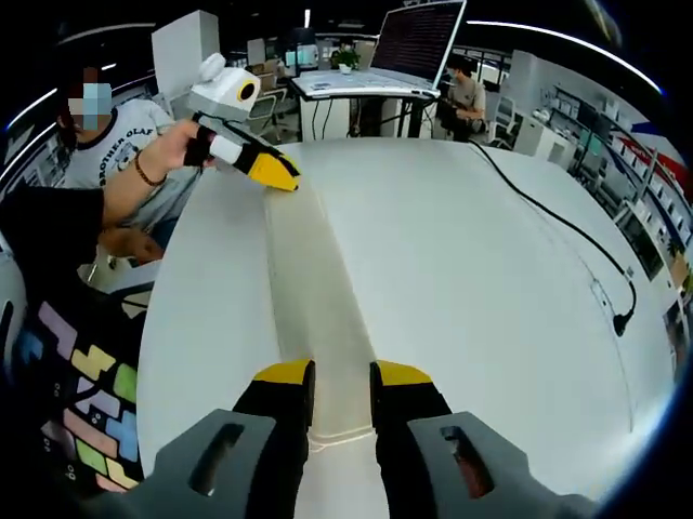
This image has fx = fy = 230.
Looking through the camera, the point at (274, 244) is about 20.4 centimetres away.
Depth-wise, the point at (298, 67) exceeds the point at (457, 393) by 252.4 centimetres.
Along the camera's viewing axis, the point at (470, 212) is 26.8 centimetres out.
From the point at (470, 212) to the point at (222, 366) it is 32.3 centimetres.
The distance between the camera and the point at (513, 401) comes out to 11.7 centimetres.
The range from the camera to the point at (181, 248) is 21.8 centimetres.
